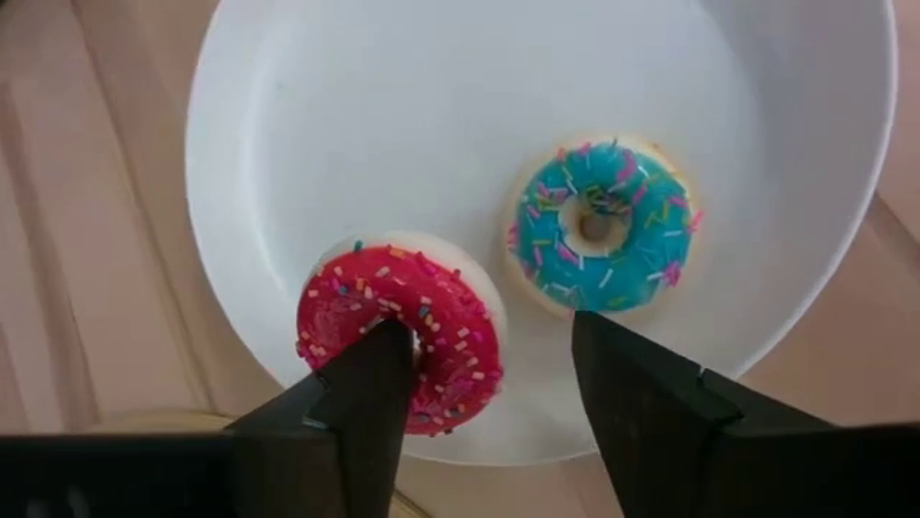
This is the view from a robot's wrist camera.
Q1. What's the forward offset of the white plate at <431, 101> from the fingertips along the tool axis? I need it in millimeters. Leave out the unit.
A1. 67

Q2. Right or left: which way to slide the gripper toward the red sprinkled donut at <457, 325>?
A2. left

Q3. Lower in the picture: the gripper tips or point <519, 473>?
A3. Point <519, 473>.

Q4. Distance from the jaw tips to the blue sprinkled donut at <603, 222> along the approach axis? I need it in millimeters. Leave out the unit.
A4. 19

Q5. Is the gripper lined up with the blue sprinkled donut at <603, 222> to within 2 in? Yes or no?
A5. Yes.

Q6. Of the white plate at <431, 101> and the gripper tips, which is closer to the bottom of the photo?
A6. The gripper tips.

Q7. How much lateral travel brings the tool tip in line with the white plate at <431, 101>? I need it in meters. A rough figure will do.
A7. left 0.02

